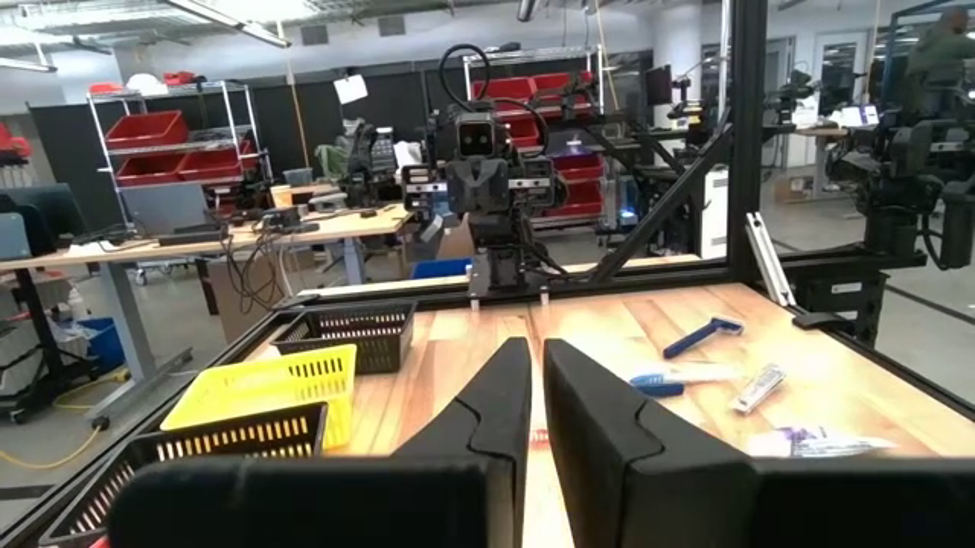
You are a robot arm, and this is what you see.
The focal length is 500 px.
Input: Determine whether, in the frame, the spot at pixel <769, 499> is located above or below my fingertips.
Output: below
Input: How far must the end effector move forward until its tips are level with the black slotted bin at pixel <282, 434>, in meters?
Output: 0.238m
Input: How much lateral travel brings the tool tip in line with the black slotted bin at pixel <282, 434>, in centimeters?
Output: left: 18.3cm
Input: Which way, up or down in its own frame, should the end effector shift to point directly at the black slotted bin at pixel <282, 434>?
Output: down
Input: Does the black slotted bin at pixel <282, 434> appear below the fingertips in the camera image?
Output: yes
